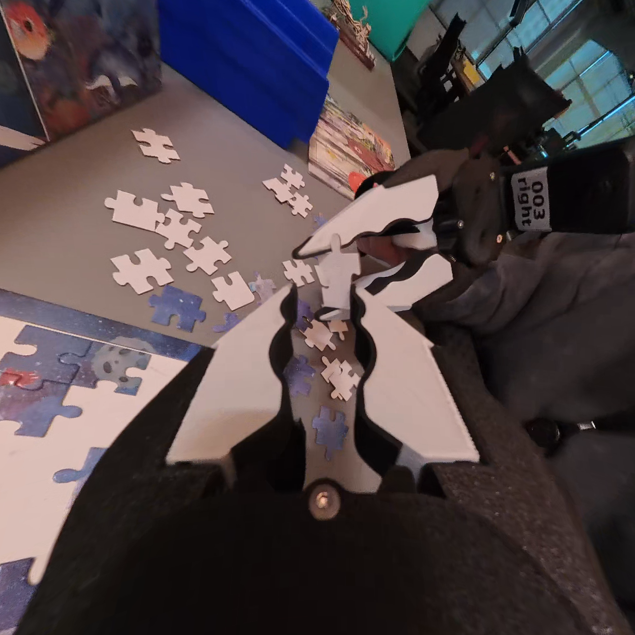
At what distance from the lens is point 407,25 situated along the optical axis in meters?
1.01

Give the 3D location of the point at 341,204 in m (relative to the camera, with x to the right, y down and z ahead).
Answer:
(0.035, -0.164, 0.418)

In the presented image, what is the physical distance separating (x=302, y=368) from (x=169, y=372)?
105mm

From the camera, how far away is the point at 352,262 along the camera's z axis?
0.15m

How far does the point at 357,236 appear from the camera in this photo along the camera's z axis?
163 millimetres

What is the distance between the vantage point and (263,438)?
0.224 feet

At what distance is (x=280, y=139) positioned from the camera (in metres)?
0.38

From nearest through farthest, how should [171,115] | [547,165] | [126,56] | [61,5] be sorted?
[547,165] < [61,5] < [126,56] < [171,115]

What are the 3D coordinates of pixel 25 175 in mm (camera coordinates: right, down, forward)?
(-194, -94, 199)

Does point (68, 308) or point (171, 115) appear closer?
point (68, 308)

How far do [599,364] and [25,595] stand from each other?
1.520 ft

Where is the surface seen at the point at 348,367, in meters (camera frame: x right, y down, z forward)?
(0.031, 0.050, 0.287)

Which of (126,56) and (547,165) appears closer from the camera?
(547,165)

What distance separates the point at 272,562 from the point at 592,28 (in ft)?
24.31

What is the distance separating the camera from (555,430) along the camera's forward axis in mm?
306

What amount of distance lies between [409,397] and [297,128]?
1.297ft

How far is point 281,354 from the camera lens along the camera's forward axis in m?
0.10

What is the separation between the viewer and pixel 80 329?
0.18 meters

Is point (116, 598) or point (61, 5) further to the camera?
point (61, 5)

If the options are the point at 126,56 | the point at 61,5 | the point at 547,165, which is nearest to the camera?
the point at 547,165

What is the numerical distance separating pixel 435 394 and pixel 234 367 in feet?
0.19

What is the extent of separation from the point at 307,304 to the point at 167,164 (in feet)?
0.60

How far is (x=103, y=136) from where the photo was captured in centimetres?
24.6
